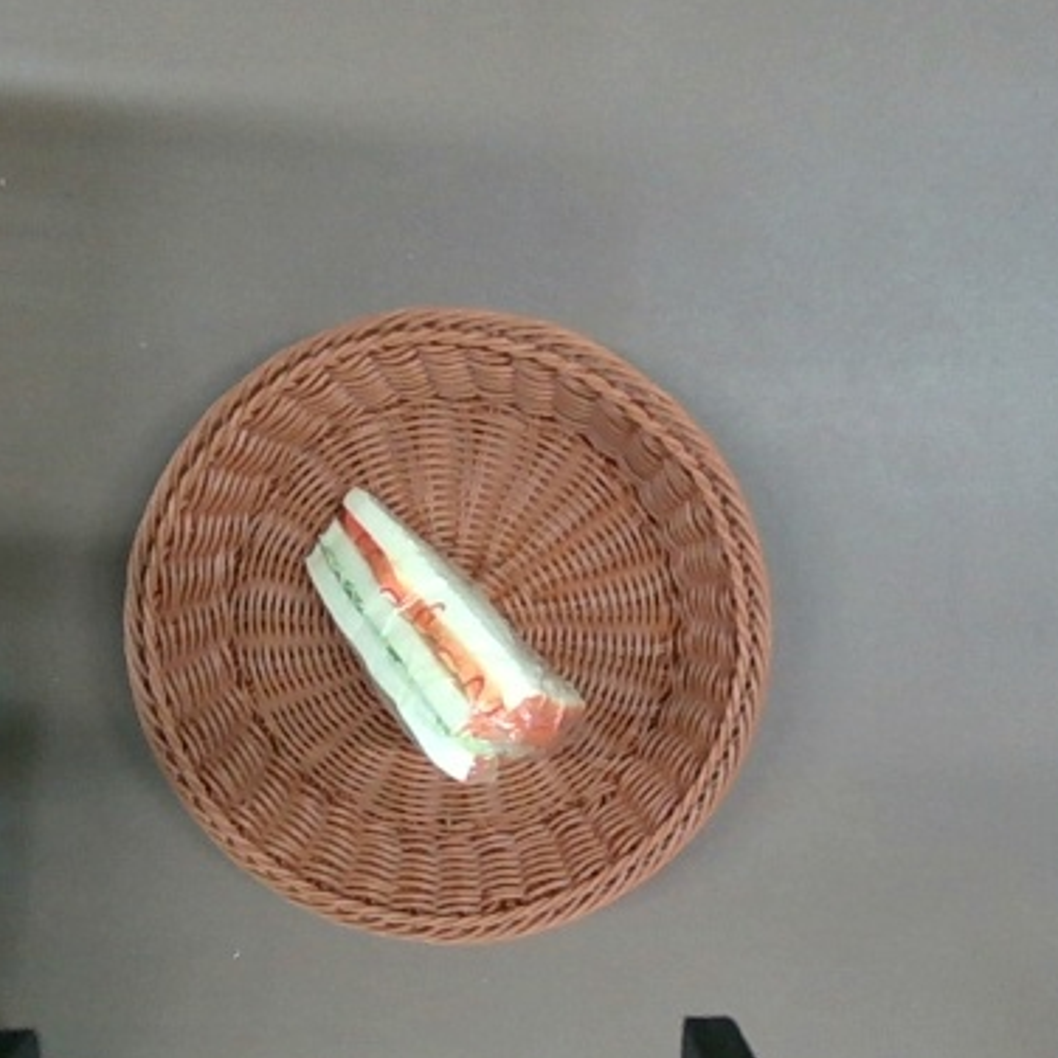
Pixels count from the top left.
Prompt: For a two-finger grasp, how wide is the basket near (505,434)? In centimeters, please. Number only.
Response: 29.1

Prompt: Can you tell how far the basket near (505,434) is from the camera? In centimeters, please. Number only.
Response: 51.5

